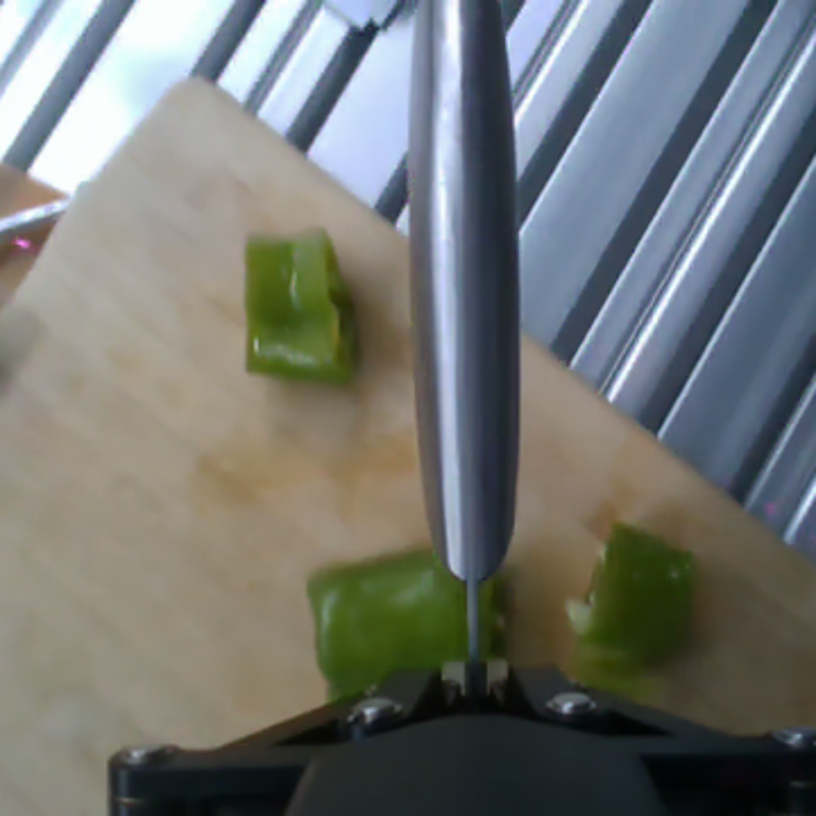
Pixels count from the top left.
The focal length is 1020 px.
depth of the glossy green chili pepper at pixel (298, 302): 0.32 meters
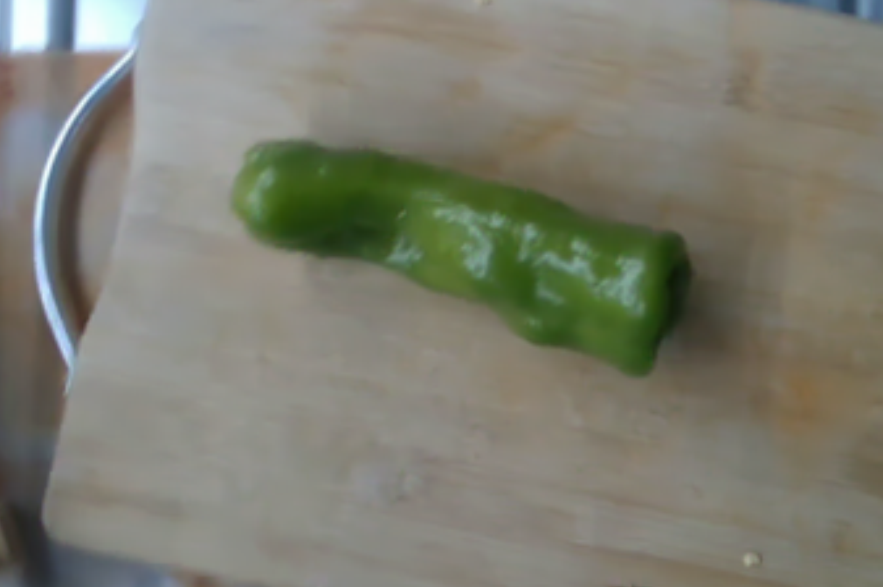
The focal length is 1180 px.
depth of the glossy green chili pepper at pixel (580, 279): 0.36 meters
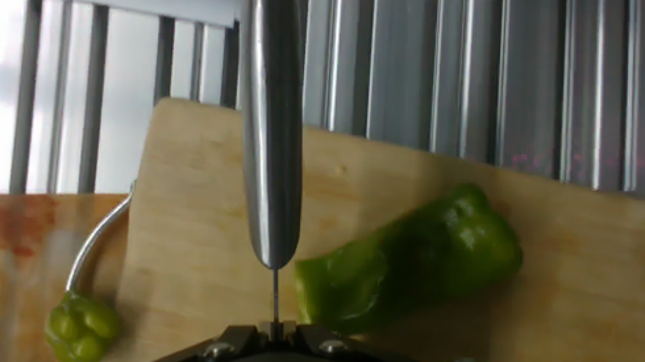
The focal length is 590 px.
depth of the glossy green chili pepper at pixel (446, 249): 0.30 meters
